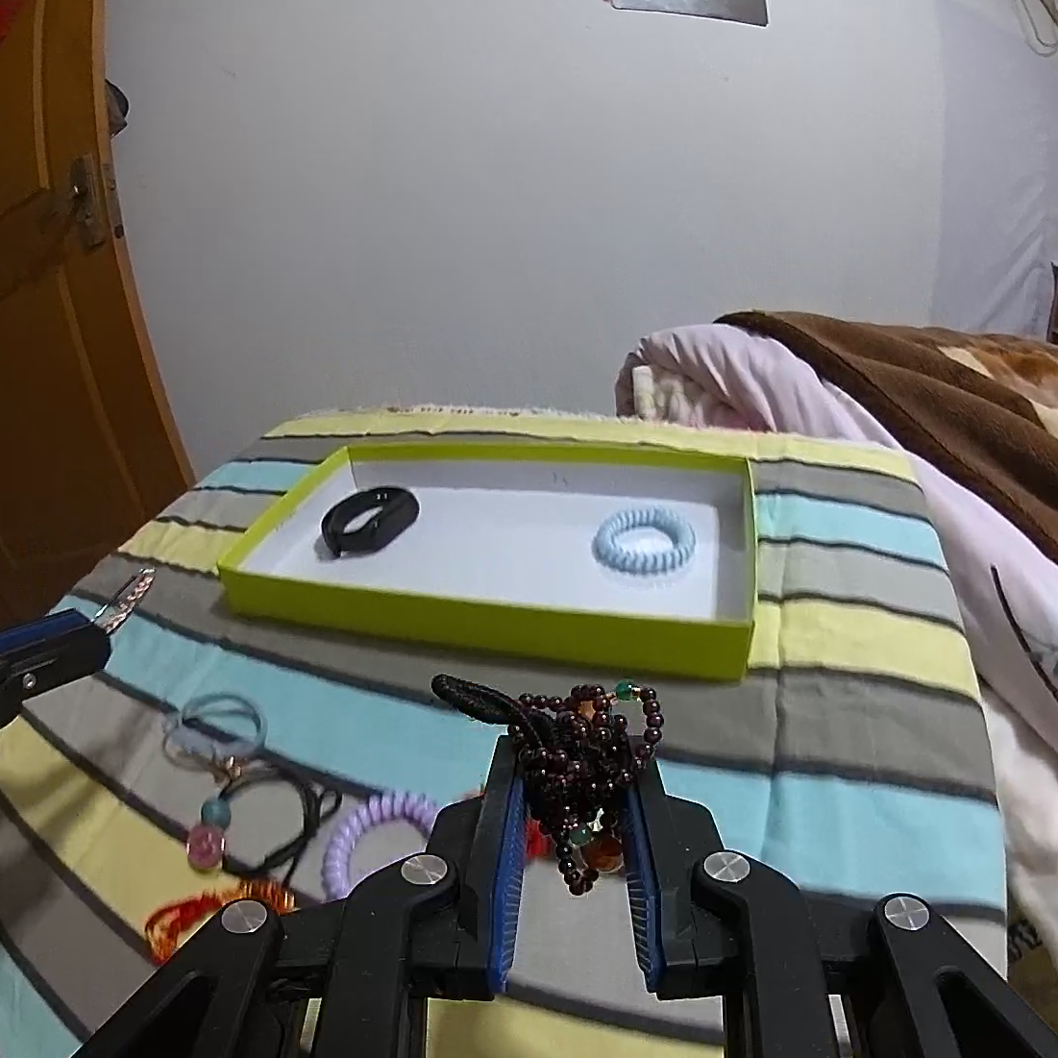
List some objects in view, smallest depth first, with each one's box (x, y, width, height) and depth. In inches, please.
purple coil hair tie: [322, 792, 118, 109], 8.0 in
black cord bracelet: [218, 755, 124, 131], 8.3 in
light blue coil hair tie: [592, 506, 104, 71], 12.3 in
green and white box: [218, 441, 538, 239], 12.8 in
black wristband: [322, 486, 98, 71], 13.5 in

